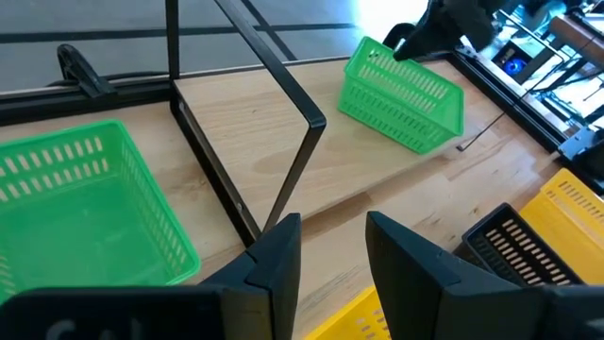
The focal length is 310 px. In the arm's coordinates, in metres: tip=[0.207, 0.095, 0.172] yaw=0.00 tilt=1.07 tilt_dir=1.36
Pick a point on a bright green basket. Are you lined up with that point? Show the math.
Bright green basket: at (399, 113)
Spot straight below the gripper: (233, 333)
Gap right in the picture ≈ 0.144 m
Gap up in the picture ≈ 0.226 m
Picture right, in the arm's axes = (cos(yaw), sin(yaw)) = (cos(0.00), sin(0.00)) = (1.000, 0.000)
Picture up, in the arm's axes = (-sin(yaw), cos(yaw)) = (0.000, 1.000)
Move = gap right · picture right + gap up · picture up = 0.144 · (1.000, 0.000) + 0.226 · (0.000, 1.000) = (0.144, 0.226) m
Target = tip + move = (0.207, 0.095) + (0.144, 0.226) = (0.351, 0.321) m
Distance to move = √(0.144² + 0.226²) = 0.268 m
Lined up (within 0.02 m)? 0.268 ≥ 0.02, so no
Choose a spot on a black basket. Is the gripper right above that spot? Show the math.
Black basket: at (502, 246)
Spot straight below the gripper: (233, 333)
Gap right in the picture ≈ 0.321 m
Gap up in the picture ≈ 0.117 m
Picture right, in the arm's axes = (cos(yaw), sin(yaw)) = (cos(0.00), sin(0.00)) = (1.000, 0.000)
Picture up, in the arm's axes = (-sin(yaw), cos(yaw)) = (0.000, 1.000)
Move = gap right · picture right + gap up · picture up = 0.321 · (1.000, 0.000) + 0.117 · (0.000, 1.000) = (0.321, 0.117) m
Target = tip + move = (0.207, 0.095) + (0.321, 0.117) = (0.528, 0.212) m
Distance to move = √(0.321² + 0.117²) = 0.342 m
Lined up (within 0.02 m)? 0.342 ≥ 0.02, so no
